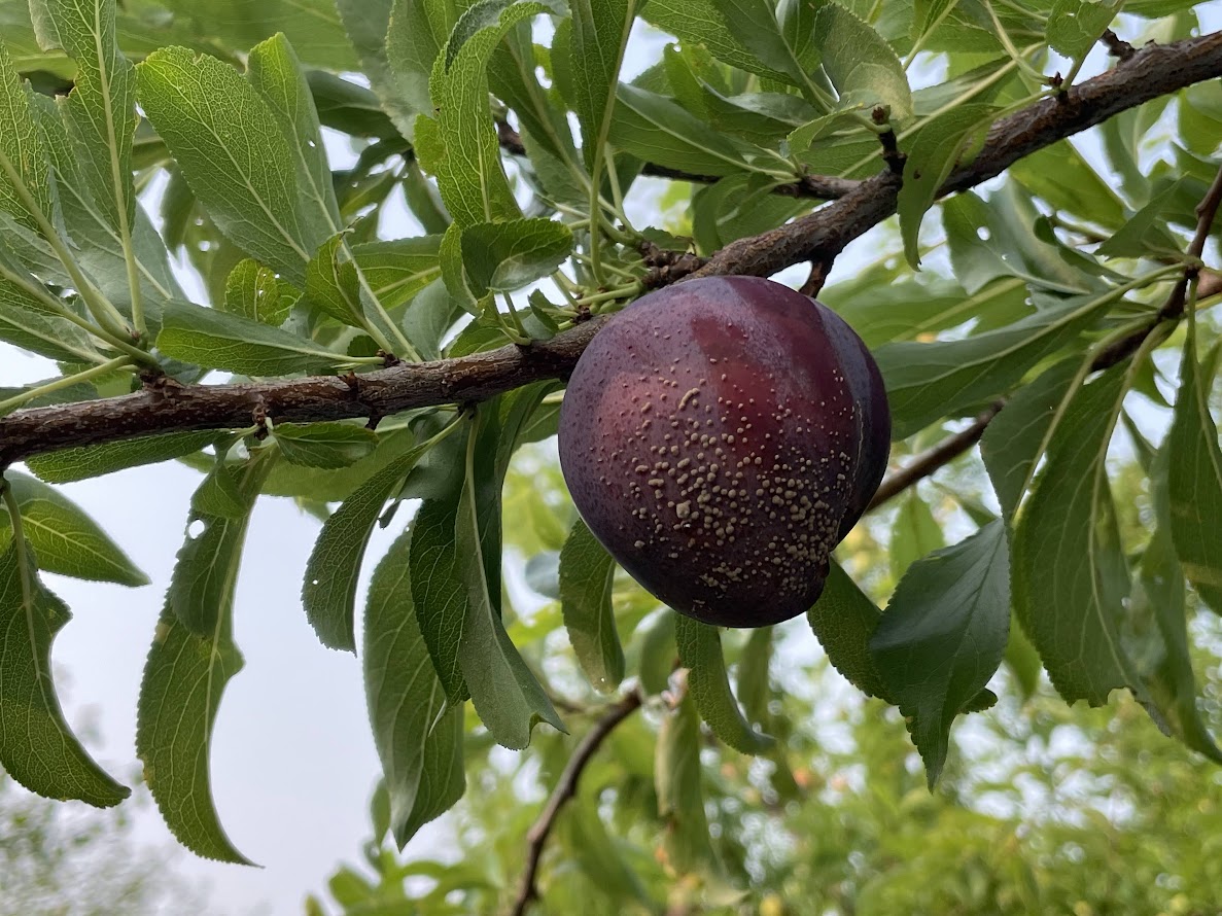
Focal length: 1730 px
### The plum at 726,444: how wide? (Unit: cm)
5.0 cm

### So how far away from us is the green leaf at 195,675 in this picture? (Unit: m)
0.310 m

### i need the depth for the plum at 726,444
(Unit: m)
0.246 m

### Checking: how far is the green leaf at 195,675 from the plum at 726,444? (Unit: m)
0.118 m

